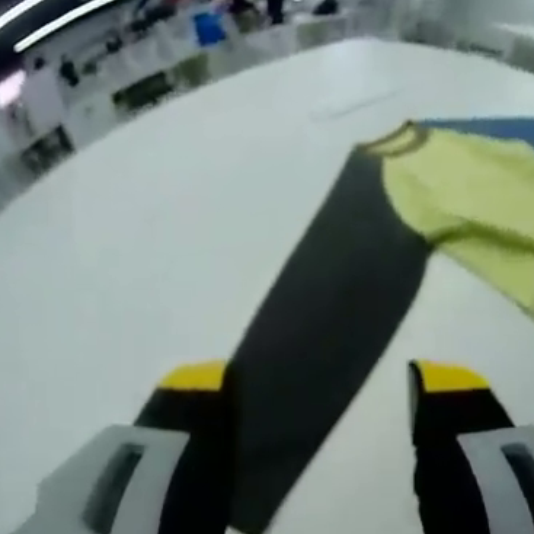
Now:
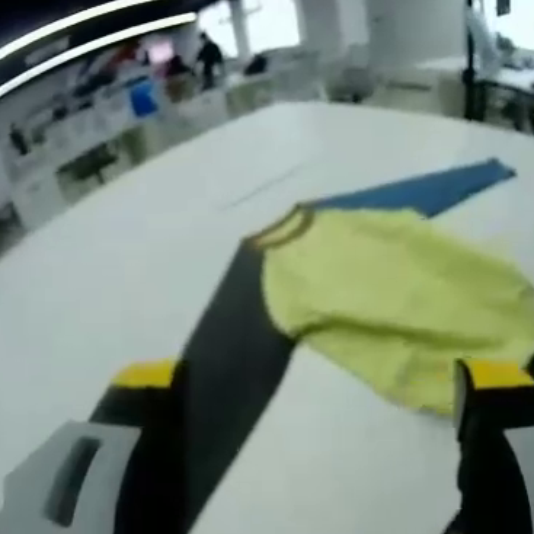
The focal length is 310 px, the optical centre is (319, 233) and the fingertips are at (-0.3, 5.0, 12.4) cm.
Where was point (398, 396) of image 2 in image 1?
out of view
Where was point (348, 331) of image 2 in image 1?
[484, 243]
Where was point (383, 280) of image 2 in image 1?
[510, 200]
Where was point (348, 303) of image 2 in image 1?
[484, 214]
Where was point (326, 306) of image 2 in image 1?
[462, 214]
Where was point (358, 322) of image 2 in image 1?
[498, 234]
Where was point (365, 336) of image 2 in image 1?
[501, 251]
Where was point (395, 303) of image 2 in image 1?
[525, 222]
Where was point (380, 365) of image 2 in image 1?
[520, 280]
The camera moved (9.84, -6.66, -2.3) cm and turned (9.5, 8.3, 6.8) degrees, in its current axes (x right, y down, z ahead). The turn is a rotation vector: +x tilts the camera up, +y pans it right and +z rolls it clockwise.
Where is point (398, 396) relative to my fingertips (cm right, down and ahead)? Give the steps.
Match in image 1: out of view, so can't triangulate
Depth ≈ 25.8 cm
Right of the camera ≈ 7.5 cm
Down from the camera ≈ 15.4 cm
Offset = (right, down, depth) − fingertips = (7.5, 15.4, 25.8) − (-0.3, 5.0, 12.4) = (7.8, 10.4, 13.4) cm
Between the fingers? no
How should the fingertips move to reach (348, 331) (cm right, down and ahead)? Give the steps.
Match in image 1: (484, 243)
Lens distortion: too large to triangulate
Depth ≈ 32.4 cm
Right of the camera ≈ 3.2 cm
Down from the camera ≈ 10.6 cm
Offset = (right, down, depth) − fingertips = (3.2, 10.6, 32.4) − (-0.3, 5.0, 12.4) = (3.5, 5.6, 20.0) cm
Between the fingers? no
